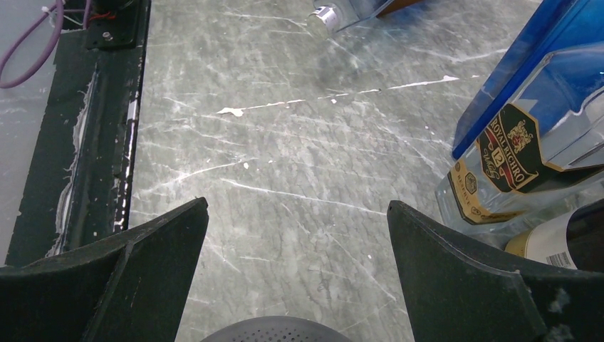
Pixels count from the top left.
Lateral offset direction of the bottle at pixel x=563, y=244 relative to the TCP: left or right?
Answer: Right
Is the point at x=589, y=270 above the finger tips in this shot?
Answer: No
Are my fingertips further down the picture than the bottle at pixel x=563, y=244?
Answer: No
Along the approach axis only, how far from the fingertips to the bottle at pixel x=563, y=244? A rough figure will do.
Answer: 0.02 m
